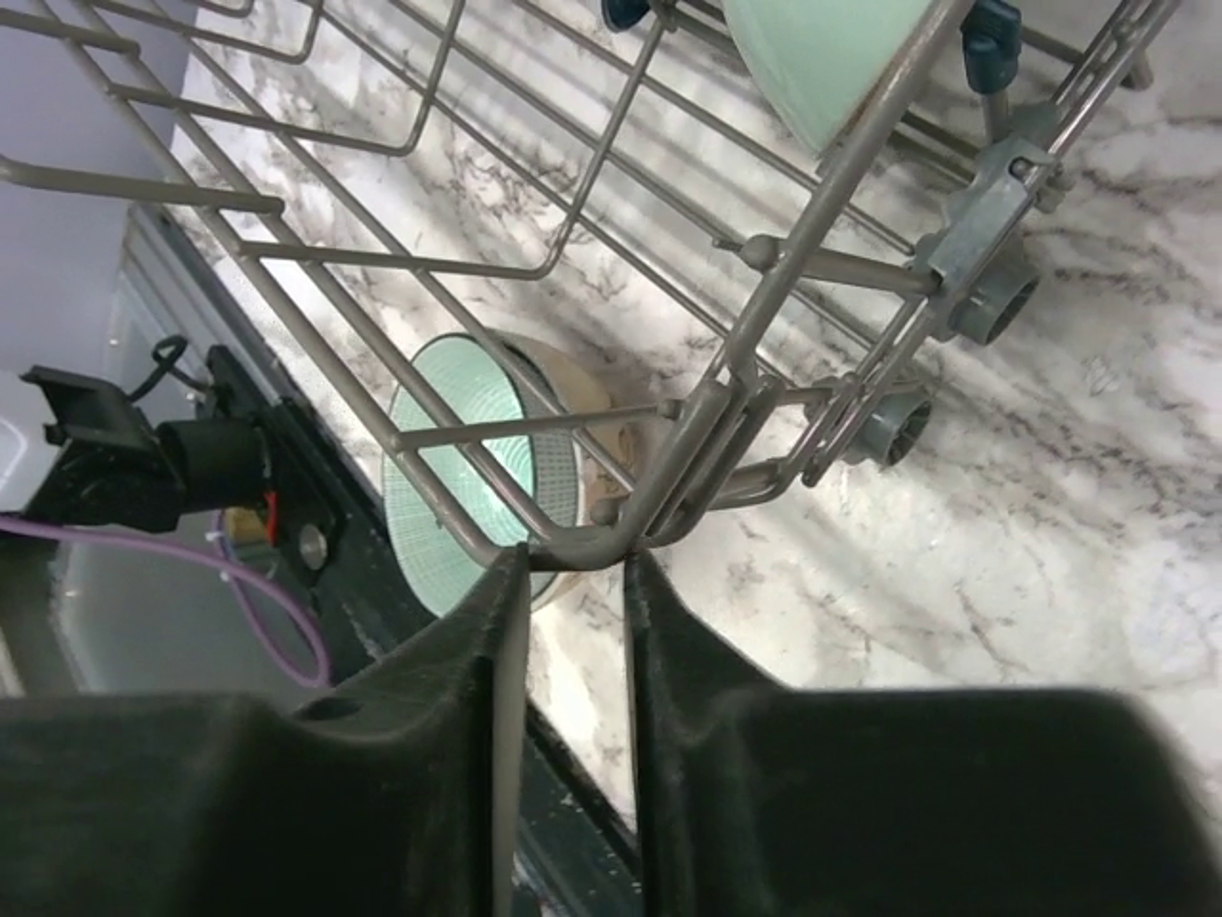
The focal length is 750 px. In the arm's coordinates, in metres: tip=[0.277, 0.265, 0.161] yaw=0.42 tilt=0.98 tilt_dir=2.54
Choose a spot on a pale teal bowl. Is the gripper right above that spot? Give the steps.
Pale teal bowl: at (482, 392)
Spot straight below the gripper: (859, 487)
Gap right in the picture ≈ -0.121 m
Gap up in the picture ≈ 0.035 m
Picture right, in the arm's axes = (cos(yaw), sin(yaw)) = (cos(0.42), sin(0.42)) = (0.913, 0.408)
Picture up, in the arm's axes = (-sin(yaw), cos(yaw)) = (-0.408, 0.913)
Move = gap right * picture right + gap up * picture up = -0.121 * (0.913, 0.408) + 0.035 * (-0.408, 0.913) = (-0.125, -0.017) m
Goal = tip + move = (0.277, 0.265) + (-0.125, -0.017) = (0.152, 0.248) m
Distance to move = sqrt((-0.125)^2 + (-0.017)^2) = 0.126 m
Lined up (within 0.02 m)? 0.126 >= 0.02, so no
